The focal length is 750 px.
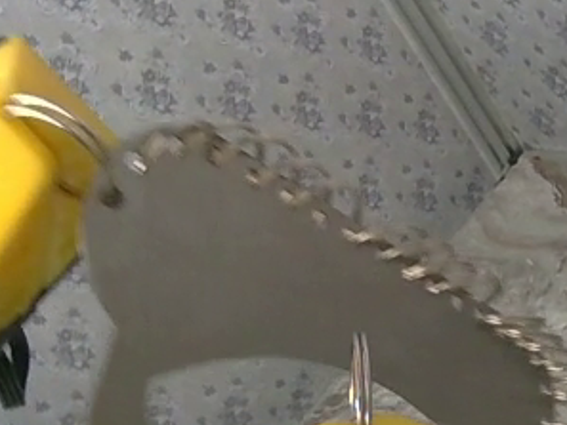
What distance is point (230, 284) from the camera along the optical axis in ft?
0.504

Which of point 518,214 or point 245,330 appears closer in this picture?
point 245,330

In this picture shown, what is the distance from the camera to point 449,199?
3.138ft

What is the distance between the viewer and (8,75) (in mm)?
140

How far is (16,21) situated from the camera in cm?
68.8

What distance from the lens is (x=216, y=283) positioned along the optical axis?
0.153m

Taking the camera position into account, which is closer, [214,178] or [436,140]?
[214,178]

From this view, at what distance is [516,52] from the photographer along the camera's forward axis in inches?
32.02

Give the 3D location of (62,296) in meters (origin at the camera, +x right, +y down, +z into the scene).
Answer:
(-0.211, 0.080, 0.742)

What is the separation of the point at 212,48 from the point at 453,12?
0.285 metres

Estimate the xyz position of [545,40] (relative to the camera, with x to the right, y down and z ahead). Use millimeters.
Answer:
(278, -183, 764)

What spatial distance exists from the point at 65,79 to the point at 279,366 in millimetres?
397

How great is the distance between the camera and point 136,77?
74.5 centimetres

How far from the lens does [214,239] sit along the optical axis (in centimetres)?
15.1

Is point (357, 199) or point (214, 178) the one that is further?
point (357, 199)

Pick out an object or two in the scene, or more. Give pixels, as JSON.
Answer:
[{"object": "keyring", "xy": [369, 248]}, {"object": "key", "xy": [359, 378]}]

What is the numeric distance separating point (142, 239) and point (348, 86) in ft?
2.404
